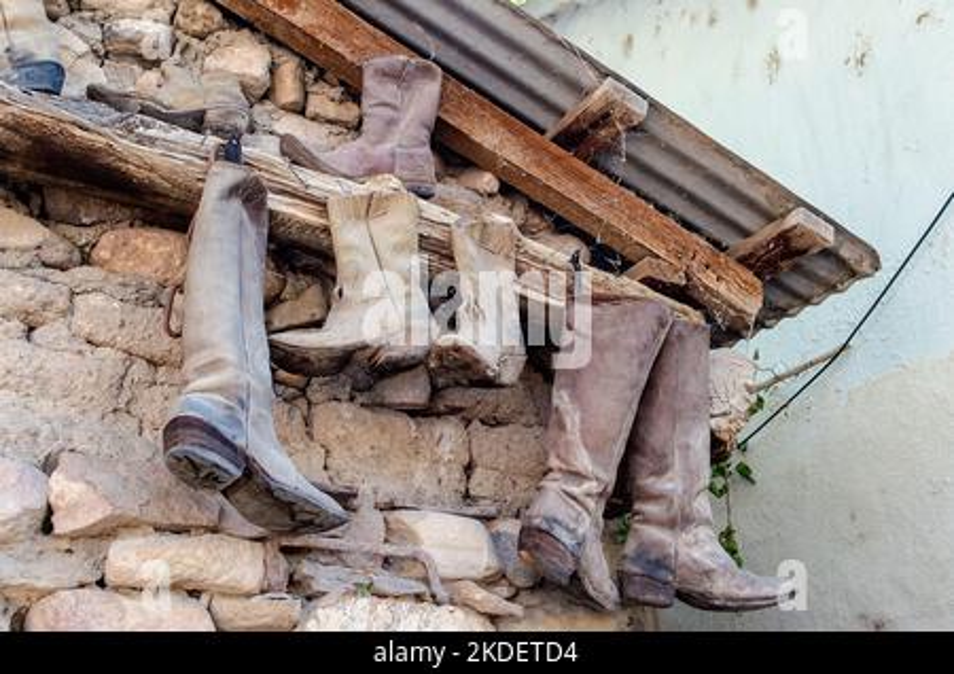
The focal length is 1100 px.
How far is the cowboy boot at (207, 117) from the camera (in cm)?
254.9
